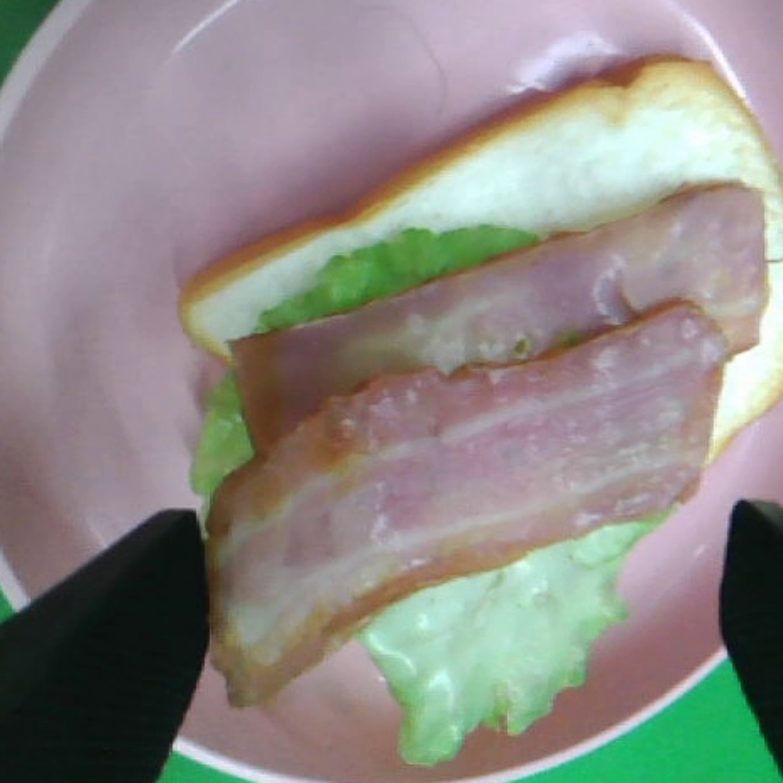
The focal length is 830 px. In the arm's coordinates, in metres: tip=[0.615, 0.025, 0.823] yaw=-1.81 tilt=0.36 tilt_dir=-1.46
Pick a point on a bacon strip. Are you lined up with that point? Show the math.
Bacon strip: at (423, 479)
Spot straight below the gripper: (390, 466)
Error right in the picture: about 0.007 m
Error up in the picture: about -0.004 m
Picture right, in the arm's axes = (cos(yaw), sin(yaw)) = (cos(-1.81), sin(-1.81)) = (-0.237, -0.972)
Picture up, in the arm's axes = (-sin(yaw), cos(yaw)) = (0.972, -0.237)
Move = error right * picture right + error up * picture up = 0.007 * (-0.237, -0.972) + (-0.004) * (0.972, -0.237) = (-0.006, -0.006) m
Goal = tip + move = (0.615, 0.025) + (-0.006, -0.006) = (0.609, 0.019) m
Length of the move = sqrt((-0.006)^2 + (-0.006)^2) = 0.008 m
Lined up (within 0.02 m)? 0.008 < 0.02, so yes
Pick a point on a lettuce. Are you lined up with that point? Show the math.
Lettuce: at (479, 648)
Spot straight below the gripper: (390, 466)
Error right in the picture: about 0.021 m
Error up in the picture: about -0.045 m
Picture right, in the arm's axes = (cos(yaw), sin(yaw)) = (cos(-1.81), sin(-1.81)) = (-0.237, -0.972)
Picture up, in the arm's axes = (-sin(yaw), cos(yaw)) = (0.972, -0.237)
Move = error right * picture right + error up * picture up = 0.021 * (-0.237, -0.972) + (-0.045) * (0.972, -0.237) = (-0.049, -0.010) m
Goal = tip + move = (0.615, 0.025) + (-0.049, -0.010) = (0.566, 0.015) m
Length of the move = sqrt((-0.049)^2 + (-0.010)^2) = 0.050 m
Lined up (within 0.02 m)? 0.050 >= 0.02, so no
